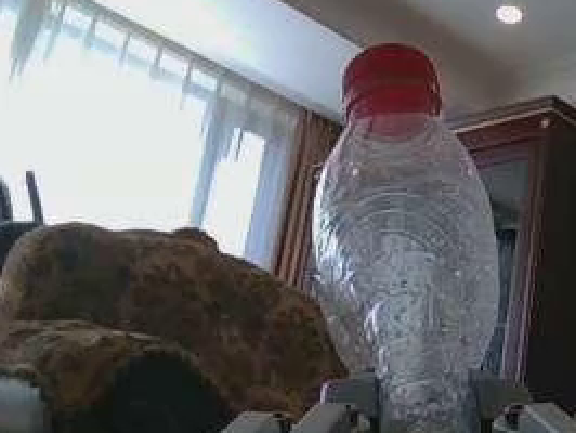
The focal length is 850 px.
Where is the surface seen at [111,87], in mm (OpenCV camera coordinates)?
(-792, -587, 3945)

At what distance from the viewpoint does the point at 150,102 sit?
4.051m

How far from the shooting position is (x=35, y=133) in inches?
147.26

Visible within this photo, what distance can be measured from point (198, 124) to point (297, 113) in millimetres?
600

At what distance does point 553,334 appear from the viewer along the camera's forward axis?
10.169ft

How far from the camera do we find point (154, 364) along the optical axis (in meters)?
1.152

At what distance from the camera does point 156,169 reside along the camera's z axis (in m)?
4.027

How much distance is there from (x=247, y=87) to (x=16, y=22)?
1153 millimetres

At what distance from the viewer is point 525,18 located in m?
3.572

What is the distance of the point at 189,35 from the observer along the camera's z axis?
397.2 cm

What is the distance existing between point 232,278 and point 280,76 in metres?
2.278

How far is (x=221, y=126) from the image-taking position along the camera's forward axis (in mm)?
4255

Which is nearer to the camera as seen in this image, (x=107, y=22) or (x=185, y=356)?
(x=185, y=356)

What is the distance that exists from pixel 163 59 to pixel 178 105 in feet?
0.742

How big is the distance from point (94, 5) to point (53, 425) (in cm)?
312.8

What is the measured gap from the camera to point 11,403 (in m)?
1.196

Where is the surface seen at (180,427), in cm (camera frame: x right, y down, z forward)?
(-14.4, 28.9, 118.5)

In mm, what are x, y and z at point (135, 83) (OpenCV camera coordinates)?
(-699, -620, 4020)

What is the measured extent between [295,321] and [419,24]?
2133 mm
